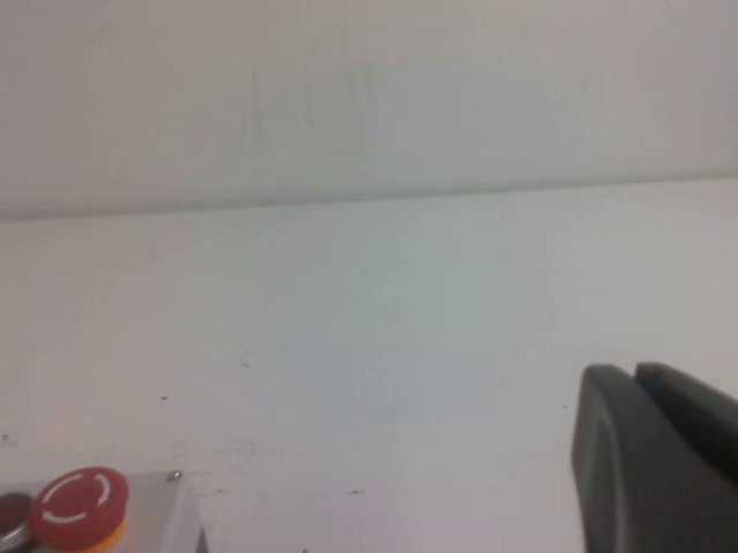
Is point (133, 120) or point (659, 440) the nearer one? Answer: point (659, 440)
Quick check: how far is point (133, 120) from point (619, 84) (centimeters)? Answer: 50.2
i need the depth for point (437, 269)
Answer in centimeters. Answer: 61.7
